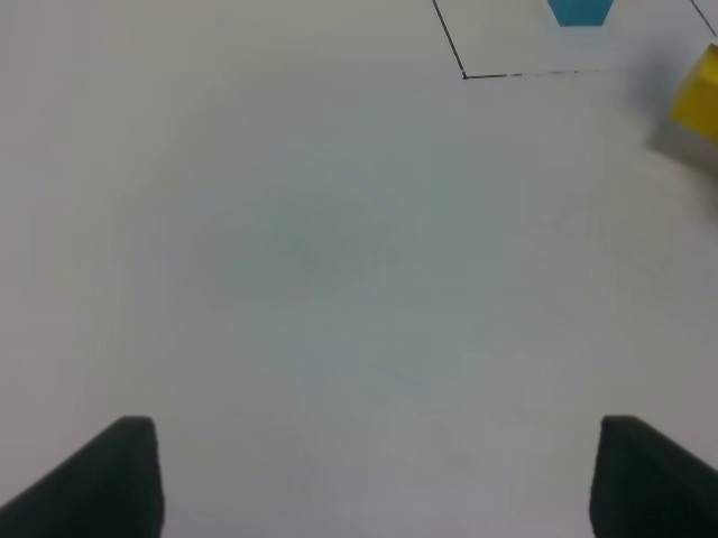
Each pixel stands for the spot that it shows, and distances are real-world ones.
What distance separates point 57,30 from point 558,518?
480 mm

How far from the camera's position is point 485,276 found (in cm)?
42.4

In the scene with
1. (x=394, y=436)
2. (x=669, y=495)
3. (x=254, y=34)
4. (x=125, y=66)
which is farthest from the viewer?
(x=254, y=34)

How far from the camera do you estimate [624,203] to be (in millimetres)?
466

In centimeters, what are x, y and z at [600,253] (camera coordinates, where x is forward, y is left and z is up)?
(44.1, -15.2, 1.3)

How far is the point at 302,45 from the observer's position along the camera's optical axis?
0.531 m

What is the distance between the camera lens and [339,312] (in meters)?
0.401

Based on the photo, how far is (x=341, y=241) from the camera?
43.0 cm

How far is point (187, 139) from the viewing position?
467mm

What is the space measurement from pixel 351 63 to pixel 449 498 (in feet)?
1.092

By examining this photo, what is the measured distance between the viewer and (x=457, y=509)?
1.123 feet

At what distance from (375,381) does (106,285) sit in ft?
0.545

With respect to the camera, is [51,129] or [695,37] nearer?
[51,129]

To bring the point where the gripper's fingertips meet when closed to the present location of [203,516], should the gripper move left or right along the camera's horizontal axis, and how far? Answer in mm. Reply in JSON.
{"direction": "left", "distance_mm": 81}

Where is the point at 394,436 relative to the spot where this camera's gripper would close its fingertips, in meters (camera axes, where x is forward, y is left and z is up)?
(0.237, -0.012, -0.057)

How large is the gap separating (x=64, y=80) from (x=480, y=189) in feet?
0.998

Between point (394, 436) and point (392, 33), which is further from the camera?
point (392, 33)

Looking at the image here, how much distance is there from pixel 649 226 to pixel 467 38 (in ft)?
0.702

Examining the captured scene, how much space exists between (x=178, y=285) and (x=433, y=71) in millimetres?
263

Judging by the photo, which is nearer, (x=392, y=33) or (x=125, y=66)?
(x=125, y=66)

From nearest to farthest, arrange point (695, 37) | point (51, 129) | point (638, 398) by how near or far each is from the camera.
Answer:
point (638, 398) < point (51, 129) < point (695, 37)

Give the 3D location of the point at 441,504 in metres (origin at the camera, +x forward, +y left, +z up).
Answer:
(0.343, -0.038, -0.116)

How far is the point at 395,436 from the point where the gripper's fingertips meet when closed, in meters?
0.244

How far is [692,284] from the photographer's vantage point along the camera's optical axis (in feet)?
1.420

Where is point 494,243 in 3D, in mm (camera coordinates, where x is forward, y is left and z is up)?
(438, -83, 19)

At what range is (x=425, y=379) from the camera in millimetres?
381

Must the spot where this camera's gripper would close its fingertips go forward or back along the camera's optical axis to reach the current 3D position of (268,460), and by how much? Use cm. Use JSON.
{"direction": "forward", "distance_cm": 22.5}
